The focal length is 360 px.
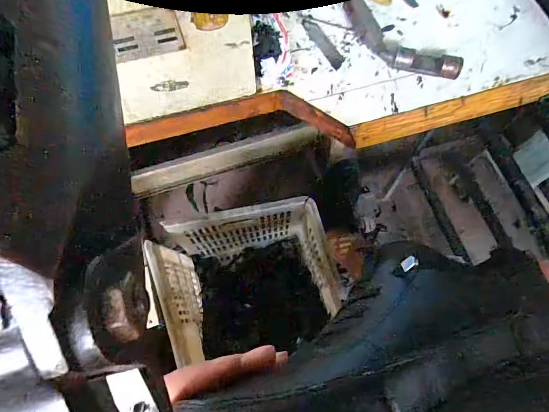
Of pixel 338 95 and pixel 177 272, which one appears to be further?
pixel 177 272

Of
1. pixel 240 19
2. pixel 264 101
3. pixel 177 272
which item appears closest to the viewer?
pixel 240 19

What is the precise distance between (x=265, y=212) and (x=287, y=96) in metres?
0.388

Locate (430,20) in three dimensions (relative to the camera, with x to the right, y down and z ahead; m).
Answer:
(0.197, -0.234, 0.457)

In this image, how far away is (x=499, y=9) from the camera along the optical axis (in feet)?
1.512

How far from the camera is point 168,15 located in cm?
30.0

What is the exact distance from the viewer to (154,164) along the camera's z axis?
97.7 centimetres

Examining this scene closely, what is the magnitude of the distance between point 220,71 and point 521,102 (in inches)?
14.36

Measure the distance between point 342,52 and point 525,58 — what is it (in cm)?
21.7

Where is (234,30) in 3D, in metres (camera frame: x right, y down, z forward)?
(-0.036, -0.161, 0.332)

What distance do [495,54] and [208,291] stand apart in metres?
0.846

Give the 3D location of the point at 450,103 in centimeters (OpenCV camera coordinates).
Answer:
(20.1, -11.7, 41.5)

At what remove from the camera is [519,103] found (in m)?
0.441

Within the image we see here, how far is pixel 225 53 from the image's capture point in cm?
35.2

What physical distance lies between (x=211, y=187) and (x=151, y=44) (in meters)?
0.880

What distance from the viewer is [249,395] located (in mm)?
180

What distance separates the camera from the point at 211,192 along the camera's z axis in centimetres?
119.0

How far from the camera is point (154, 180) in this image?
1008mm

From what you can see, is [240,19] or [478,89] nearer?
[240,19]

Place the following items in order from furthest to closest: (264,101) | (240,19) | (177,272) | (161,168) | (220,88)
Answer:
(161,168) → (177,272) → (264,101) → (220,88) → (240,19)

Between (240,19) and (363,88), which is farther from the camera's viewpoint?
(363,88)

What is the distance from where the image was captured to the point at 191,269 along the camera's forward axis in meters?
0.978

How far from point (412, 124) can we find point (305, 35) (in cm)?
17.2
